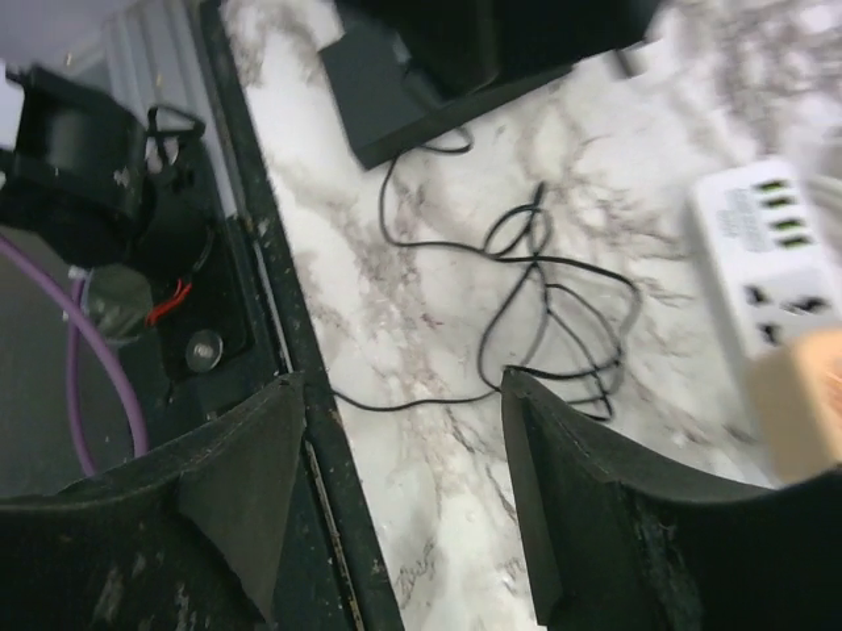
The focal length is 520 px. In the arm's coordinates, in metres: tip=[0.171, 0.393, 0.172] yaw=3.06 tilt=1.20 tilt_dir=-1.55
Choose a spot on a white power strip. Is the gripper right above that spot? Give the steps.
White power strip: at (753, 216)
Spot straight below the gripper: (493, 435)
Gap right in the picture ≈ 0.142 m
Gap up in the picture ≈ 0.098 m
Picture right, in the arm's axes = (cos(yaw), sin(yaw)) = (cos(3.06), sin(3.06)) = (-0.997, 0.082)
Picture up, in the arm's axes = (-sin(yaw), cos(yaw)) = (-0.082, -0.997)
Move = gap right × picture right + gap up × picture up = 0.142 × (-0.997, 0.082) + 0.098 × (-0.082, -0.997) = (-0.150, -0.086) m
New position = tip + move = (0.171, 0.393) + (-0.150, -0.086) = (0.021, 0.307) m
Length of the move = √((-0.150)² + (-0.086)²) = 0.173 m
Lined up (within 0.02 m)? 0.173 ≥ 0.02, so no
